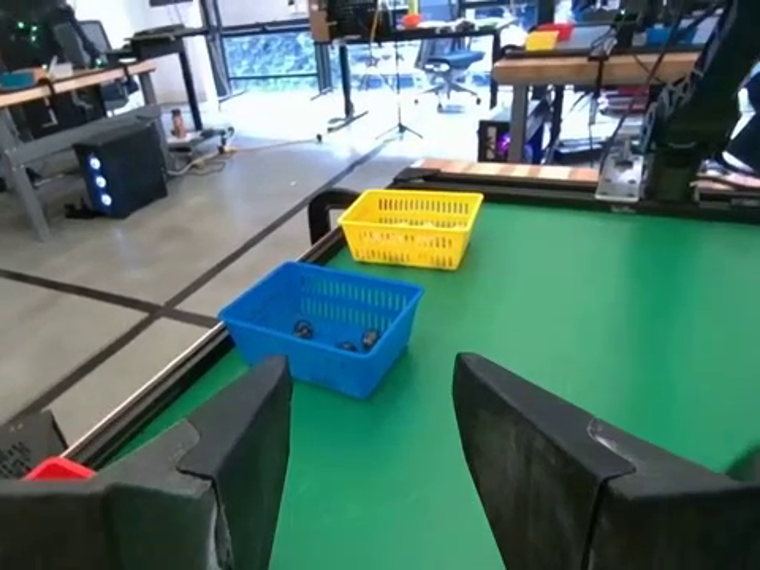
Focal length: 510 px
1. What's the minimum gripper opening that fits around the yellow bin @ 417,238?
154mm
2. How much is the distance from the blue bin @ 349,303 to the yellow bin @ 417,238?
132mm
